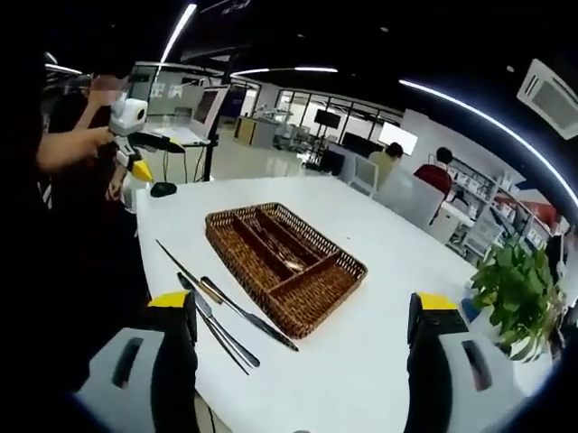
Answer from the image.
Quick one: depth of the knife at [248, 316] (centimeters)? Roughly is fine. Tell me briefly.
Maybe 30cm.
The spot at [235, 119] and the spot at [234, 328]: which of them is farther from the lens? Answer in a sentence.
The spot at [235, 119] lies farther out.
Quick one: the utensil at [219, 328] or the spot at [290, 119], which is farther out from the camera? Tell me briefly.
The spot at [290, 119].
